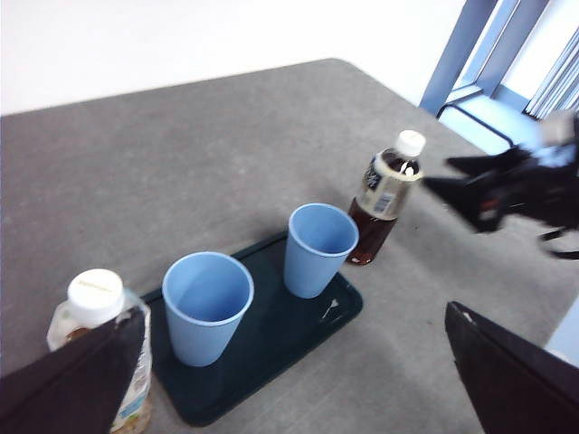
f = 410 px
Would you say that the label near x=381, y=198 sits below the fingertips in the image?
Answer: no
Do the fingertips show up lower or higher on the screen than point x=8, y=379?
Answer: higher
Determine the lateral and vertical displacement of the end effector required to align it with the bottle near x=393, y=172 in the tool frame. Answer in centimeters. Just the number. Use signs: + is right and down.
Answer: (11.7, 5.3)
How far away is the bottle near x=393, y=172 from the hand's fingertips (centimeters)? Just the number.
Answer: 40.8
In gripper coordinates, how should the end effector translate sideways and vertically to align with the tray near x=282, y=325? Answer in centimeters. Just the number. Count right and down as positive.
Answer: (-1.8, 23.3)
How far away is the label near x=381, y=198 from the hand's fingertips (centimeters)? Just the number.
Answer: 42.3
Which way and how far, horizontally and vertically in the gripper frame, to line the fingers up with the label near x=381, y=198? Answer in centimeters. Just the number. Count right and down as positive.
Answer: (10.8, 9.1)
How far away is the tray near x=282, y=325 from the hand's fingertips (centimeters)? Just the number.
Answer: 40.0
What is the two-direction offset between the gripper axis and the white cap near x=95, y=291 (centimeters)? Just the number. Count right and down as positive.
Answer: (-12.4, 6.0)
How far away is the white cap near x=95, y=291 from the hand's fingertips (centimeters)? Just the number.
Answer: 18.1
